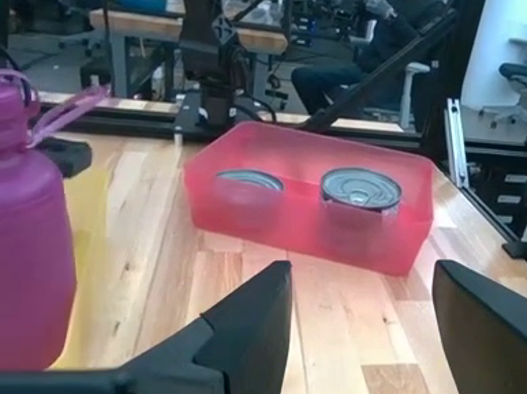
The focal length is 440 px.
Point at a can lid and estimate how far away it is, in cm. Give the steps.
Location: (358, 187)
Endpoints: (322, 177), (399, 197)
Size in pixels = sqrt((399 - 322)**2 + (197 - 177)**2) = 80 px
Physical size ~ 8.3 cm
Depth = focal length * physical size / size in pixels = 440 * 8.3 / 80 = 45.7 cm
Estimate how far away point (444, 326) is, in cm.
9.9
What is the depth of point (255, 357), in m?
0.070
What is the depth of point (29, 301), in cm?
24.7
